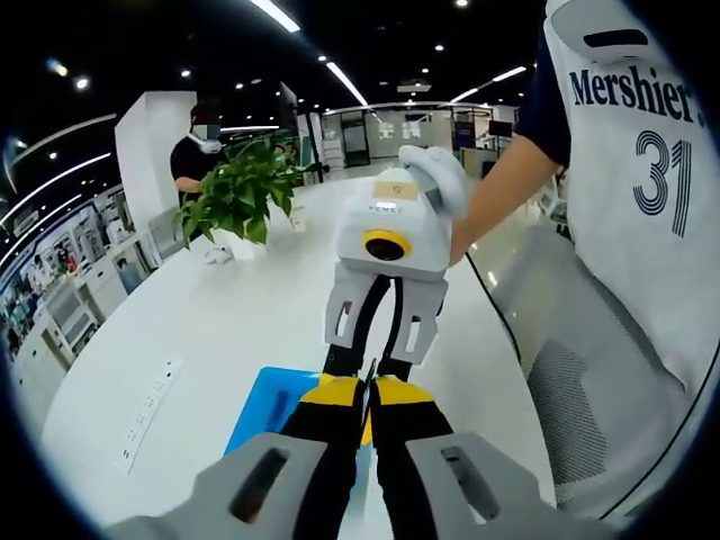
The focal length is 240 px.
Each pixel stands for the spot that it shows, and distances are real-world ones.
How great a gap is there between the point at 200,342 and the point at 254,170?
0.450 m

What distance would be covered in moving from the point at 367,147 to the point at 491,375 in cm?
637.1

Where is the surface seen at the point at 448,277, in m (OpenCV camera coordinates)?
(0.179, 0.015, 0.473)

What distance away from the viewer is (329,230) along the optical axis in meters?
0.797

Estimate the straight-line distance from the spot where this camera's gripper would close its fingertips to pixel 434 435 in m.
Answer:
0.061

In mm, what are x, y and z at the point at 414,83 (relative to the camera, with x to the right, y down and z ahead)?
(1171, -4221, 4037)

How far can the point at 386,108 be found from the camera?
5.112m

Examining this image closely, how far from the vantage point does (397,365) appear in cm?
15.0

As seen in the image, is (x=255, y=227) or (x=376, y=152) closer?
(x=255, y=227)

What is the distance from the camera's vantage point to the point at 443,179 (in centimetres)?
13.1

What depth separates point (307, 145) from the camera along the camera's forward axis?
1.584 metres

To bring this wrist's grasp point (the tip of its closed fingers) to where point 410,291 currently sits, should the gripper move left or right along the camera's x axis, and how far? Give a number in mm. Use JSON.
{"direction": "right", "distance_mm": 31}

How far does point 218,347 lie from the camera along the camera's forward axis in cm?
36.4

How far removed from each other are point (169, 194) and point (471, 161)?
16.868ft

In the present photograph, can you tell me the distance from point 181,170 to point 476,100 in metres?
6.462

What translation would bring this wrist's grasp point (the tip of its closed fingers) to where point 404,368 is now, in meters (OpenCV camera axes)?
(0.025, 0.008, 0.034)

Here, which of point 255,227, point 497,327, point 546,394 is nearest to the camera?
point 546,394

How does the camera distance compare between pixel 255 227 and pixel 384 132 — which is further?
pixel 384 132

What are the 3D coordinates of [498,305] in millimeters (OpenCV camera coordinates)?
(250, 65, 381)

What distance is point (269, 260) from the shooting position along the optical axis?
652 mm

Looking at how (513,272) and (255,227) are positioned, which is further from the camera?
(255,227)

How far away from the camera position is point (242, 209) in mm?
542

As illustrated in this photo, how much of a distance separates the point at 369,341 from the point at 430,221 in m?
0.273

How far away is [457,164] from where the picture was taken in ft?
0.446

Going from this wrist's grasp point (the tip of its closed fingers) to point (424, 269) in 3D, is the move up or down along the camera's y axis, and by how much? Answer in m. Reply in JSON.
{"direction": "up", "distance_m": 0.059}

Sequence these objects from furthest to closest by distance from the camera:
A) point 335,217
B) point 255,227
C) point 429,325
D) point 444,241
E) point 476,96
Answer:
point 476,96 > point 335,217 > point 255,227 > point 429,325 > point 444,241

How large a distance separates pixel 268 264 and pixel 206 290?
19.6cm
